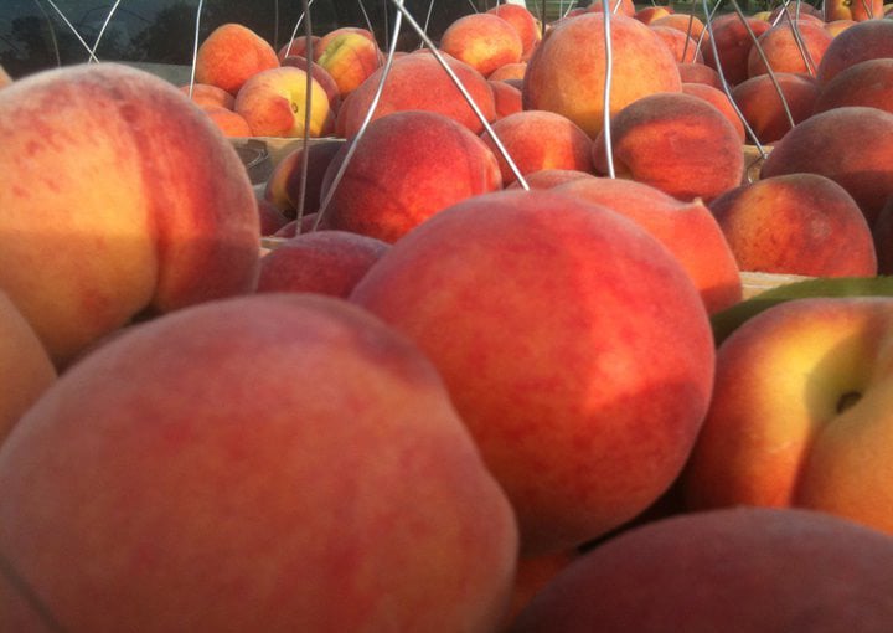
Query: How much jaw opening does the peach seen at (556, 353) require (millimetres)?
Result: My estimate is 70 mm.
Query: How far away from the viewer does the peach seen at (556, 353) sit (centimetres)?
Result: It's roughly 26.5 cm from the lens.
